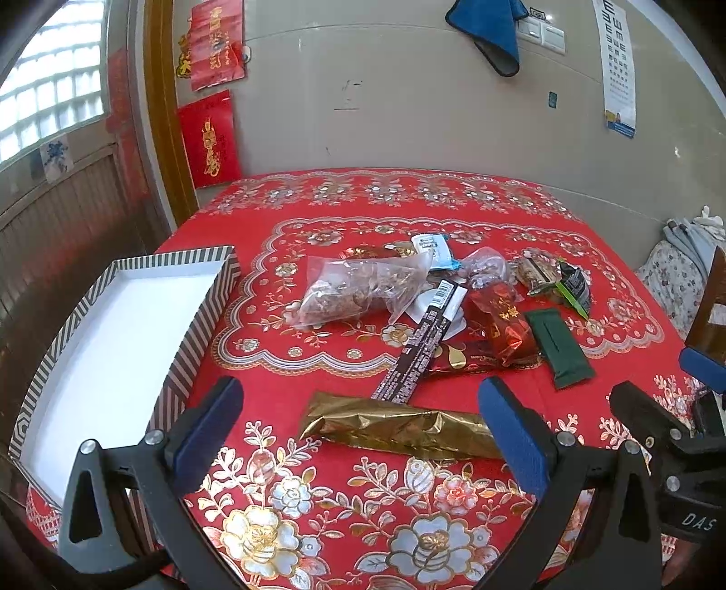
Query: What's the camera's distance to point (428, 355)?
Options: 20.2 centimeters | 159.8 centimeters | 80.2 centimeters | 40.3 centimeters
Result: 20.2 centimeters
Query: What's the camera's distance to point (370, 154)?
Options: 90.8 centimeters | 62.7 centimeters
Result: 62.7 centimeters
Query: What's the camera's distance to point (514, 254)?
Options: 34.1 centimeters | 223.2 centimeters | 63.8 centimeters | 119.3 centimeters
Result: 34.1 centimeters
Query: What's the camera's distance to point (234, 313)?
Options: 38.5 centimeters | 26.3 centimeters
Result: 26.3 centimeters
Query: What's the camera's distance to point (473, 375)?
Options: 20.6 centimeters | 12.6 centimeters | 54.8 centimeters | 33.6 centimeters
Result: 20.6 centimeters
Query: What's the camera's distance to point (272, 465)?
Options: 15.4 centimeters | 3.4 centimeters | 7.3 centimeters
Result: 15.4 centimeters
